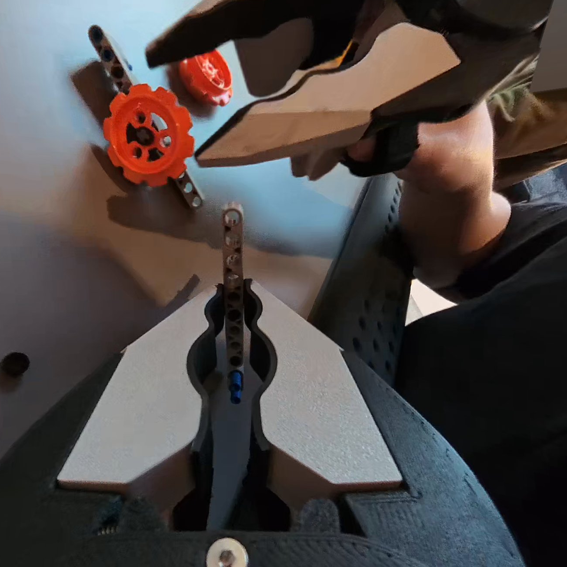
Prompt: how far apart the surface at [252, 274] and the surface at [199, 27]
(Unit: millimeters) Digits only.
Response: 120

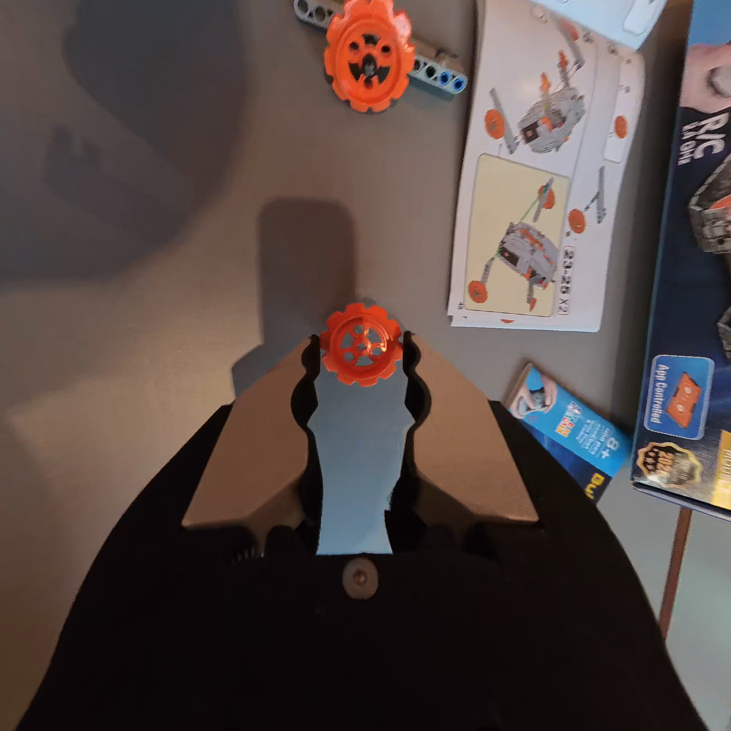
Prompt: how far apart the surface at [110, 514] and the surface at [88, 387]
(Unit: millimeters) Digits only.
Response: 62

